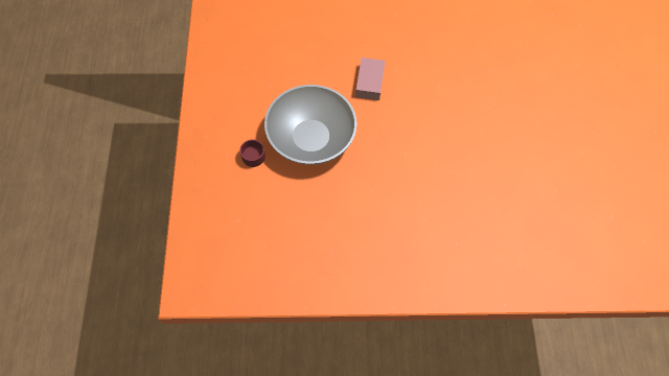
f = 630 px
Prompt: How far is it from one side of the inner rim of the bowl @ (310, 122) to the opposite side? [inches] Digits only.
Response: 5

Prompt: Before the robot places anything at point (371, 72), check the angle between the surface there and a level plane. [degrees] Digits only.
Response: 0

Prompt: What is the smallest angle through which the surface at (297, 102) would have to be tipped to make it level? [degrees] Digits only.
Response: 43

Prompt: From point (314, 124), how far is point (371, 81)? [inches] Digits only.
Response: 4

